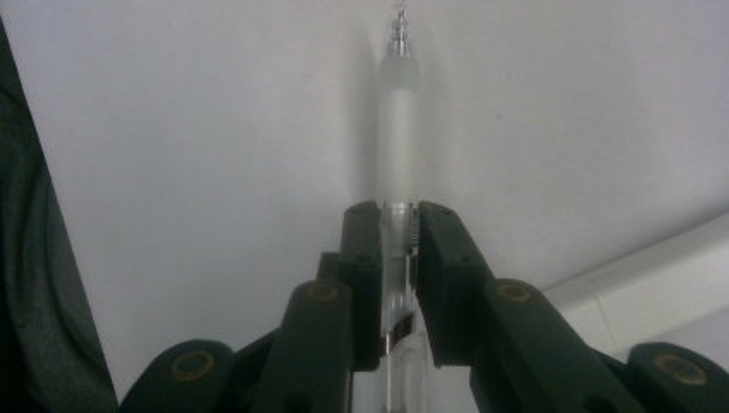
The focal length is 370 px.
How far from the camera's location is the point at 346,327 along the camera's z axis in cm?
6.0

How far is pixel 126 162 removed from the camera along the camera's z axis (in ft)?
0.396

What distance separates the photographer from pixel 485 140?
0.414 feet

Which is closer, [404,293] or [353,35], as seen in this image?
[404,293]

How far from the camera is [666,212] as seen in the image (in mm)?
128

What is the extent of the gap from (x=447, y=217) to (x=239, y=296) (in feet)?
0.241

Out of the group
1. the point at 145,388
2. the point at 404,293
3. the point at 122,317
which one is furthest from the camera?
the point at 122,317

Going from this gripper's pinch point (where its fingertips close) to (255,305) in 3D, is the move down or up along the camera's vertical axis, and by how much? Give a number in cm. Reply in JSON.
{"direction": "down", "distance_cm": 2.4}

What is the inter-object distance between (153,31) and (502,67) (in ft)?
0.384

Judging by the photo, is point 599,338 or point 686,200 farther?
point 686,200

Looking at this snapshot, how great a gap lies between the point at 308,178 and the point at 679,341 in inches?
5.44

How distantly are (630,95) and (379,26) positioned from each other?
0.296ft

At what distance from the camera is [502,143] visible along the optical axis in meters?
0.126

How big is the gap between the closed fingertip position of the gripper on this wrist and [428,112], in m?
0.044

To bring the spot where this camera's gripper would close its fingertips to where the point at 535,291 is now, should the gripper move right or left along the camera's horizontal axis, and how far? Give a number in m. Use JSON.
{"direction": "right", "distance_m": 0.023}

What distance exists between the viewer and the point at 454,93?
0.413 feet

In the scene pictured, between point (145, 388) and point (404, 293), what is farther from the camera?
point (404, 293)

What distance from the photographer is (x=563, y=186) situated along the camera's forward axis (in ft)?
0.417

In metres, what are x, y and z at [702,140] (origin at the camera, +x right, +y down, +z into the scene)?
(0.118, -0.024, 0.129)

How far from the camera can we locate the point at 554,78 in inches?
5.02

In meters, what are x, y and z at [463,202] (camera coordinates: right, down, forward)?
(0.034, -0.002, 0.125)

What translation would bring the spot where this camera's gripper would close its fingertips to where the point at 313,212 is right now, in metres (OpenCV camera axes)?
(-0.025, -0.007, 0.011)

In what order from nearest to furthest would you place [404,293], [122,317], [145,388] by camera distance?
[145,388], [404,293], [122,317]

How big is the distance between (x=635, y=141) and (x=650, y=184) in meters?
0.016

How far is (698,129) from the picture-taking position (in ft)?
0.424

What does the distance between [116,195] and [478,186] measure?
120 mm

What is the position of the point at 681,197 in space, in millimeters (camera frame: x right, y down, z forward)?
(111, -4, 129)
